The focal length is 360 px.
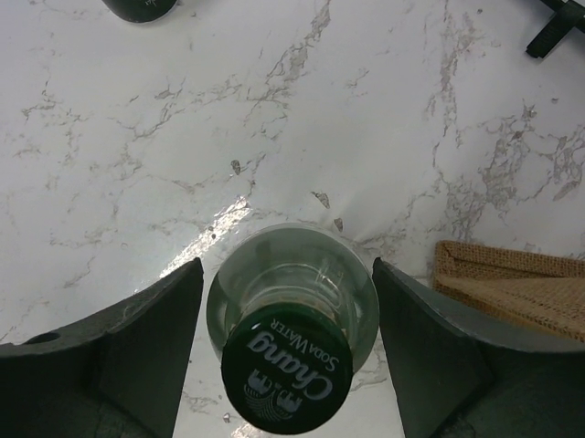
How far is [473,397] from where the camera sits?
69mm

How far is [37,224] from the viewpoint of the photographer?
0.809 feet

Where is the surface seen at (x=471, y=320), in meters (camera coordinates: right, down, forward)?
(0.043, 0.024, 0.085)

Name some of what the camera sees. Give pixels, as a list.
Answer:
- clear glass soda water bottle [291, 315]

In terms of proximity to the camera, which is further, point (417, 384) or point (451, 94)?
point (451, 94)

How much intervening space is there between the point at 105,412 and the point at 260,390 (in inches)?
1.29

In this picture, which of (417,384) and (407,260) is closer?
(417,384)

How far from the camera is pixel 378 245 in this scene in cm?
23.9

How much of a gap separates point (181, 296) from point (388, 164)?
0.170 metres

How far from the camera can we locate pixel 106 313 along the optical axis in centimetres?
9.2

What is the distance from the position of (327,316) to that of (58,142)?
0.255 meters

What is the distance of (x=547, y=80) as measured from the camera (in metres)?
0.240

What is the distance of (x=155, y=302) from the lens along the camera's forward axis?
0.100 m

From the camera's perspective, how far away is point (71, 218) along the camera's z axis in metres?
0.246

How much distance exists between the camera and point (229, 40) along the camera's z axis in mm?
249

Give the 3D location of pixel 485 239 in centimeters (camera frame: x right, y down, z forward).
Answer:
(13.0, 1.3, 23.7)

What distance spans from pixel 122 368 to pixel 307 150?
189 millimetres

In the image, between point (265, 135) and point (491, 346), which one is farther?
point (265, 135)
